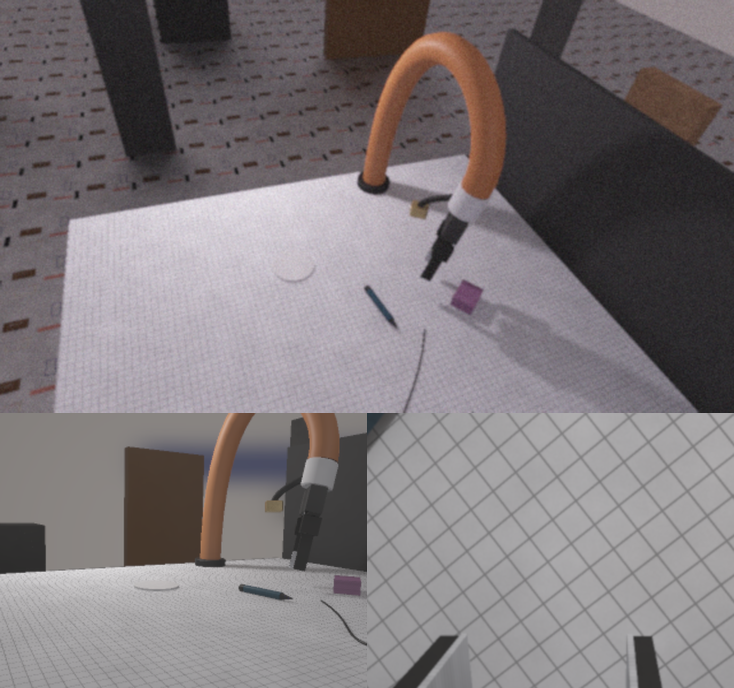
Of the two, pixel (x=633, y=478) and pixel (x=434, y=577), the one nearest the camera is pixel (x=633, y=478).
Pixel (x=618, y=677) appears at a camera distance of 6 inches.
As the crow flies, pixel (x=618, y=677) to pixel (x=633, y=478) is 3 inches.
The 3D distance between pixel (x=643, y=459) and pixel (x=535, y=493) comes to 2 inches.
